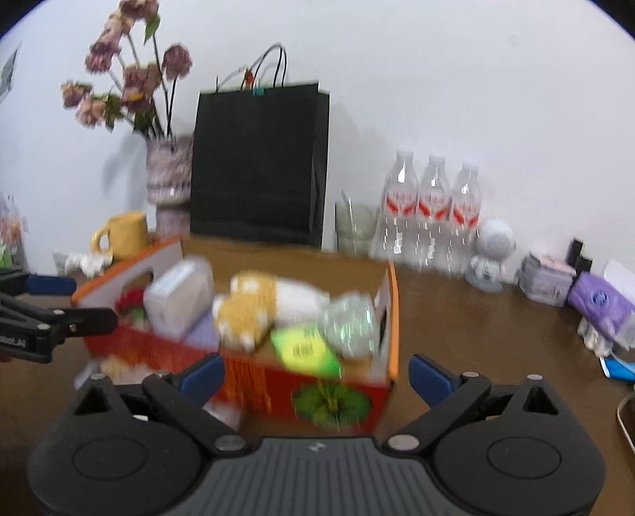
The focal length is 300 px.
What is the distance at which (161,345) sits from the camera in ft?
0.705

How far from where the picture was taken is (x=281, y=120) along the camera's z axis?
0.442 meters

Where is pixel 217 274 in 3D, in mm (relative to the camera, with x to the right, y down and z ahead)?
(-159, -18, 446)

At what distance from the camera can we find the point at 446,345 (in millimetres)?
346

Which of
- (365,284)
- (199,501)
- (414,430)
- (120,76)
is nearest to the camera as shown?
(199,501)

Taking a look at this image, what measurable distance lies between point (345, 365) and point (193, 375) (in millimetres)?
200

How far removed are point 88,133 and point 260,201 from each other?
30.18 inches

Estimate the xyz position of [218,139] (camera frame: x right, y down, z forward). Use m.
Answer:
(-0.186, -0.275, 0.483)

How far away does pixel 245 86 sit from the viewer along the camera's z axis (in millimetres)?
465

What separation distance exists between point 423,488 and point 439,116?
0.597 metres

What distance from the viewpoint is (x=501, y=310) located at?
0.435 m

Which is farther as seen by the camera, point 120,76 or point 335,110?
point 120,76

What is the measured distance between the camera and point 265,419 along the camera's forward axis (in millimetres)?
229

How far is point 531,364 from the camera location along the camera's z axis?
0.307 meters

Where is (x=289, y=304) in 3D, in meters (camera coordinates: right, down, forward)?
(-0.032, 0.021, 0.327)

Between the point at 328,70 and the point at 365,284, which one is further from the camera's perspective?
the point at 328,70

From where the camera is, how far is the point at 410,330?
375mm

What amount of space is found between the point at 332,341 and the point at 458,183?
0.402m

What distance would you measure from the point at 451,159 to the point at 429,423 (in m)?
0.565

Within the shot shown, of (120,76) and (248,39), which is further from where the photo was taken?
(120,76)

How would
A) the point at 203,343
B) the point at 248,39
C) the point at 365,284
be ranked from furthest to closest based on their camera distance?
the point at 248,39, the point at 365,284, the point at 203,343

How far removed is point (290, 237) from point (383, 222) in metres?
0.177

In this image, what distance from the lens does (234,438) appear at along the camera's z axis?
57 millimetres
